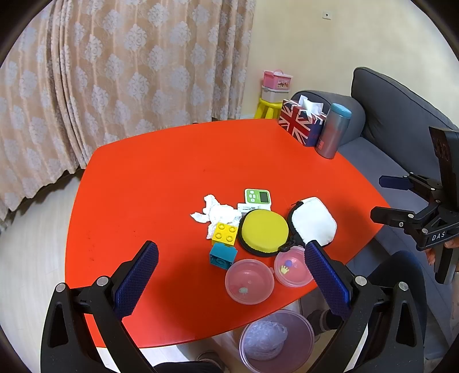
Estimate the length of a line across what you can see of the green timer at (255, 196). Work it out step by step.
Real size ≈ 4.8 cm
Edges: (245, 195), (270, 198)
Apparent size = sqrt((270 - 245)^2 + (198 - 195)^2) = 25 px
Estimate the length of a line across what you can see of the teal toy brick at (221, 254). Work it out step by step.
Real size ≈ 3.1 cm
Edges: (210, 251), (234, 259)
Apparent size = sqrt((234 - 210)^2 + (259 - 251)^2) = 25 px
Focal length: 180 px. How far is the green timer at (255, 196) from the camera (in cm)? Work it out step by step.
Depth = focal length * real size / apparent size = 180 * 4.8 / 25 = 34.6 cm
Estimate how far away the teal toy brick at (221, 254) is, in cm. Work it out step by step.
Depth = focal length * real size / apparent size = 180 * 3.1 / 25 = 22.3 cm
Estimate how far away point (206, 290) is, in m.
0.203
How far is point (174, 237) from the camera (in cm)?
25.4
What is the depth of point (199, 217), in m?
0.280
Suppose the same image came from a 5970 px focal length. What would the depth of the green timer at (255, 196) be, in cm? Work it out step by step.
Depth = focal length * real size / apparent size = 5970 * 4.8 / 25 = 1146.2 cm
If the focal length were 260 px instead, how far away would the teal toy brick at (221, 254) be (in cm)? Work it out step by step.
Depth = focal length * real size / apparent size = 260 * 3.1 / 25 = 32.2 cm
